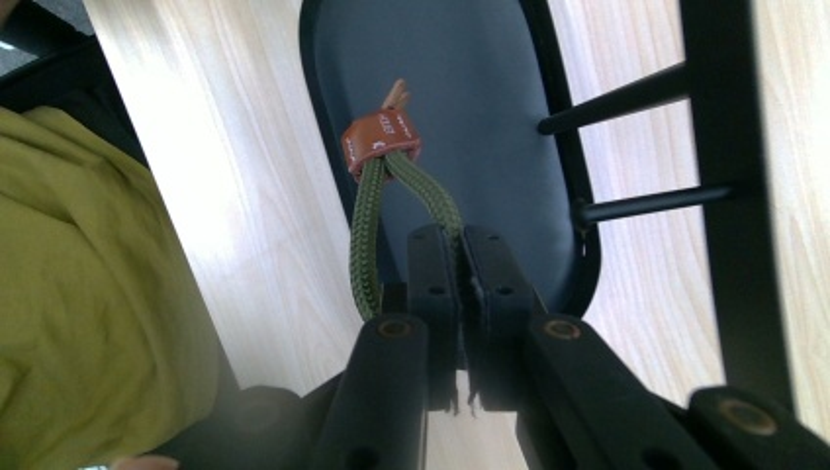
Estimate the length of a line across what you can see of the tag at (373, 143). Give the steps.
True span ~ 2.5 cm
Edges: (345, 155), (414, 128)
Span in pixels = sqrt((414 - 345)**2 + (155 - 128)**2) = 74 px
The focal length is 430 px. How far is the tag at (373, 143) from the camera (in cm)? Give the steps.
Distance = focal length * true span / span in pixels = 430 * 2.5 / 74 = 14.5 cm
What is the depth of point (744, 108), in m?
0.103
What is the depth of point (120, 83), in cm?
29.3
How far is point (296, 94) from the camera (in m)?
0.292
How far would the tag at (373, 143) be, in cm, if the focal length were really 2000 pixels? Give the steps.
Distance = focal length * true span / span in pixels = 2000 * 2.5 / 74 = 67.6 cm
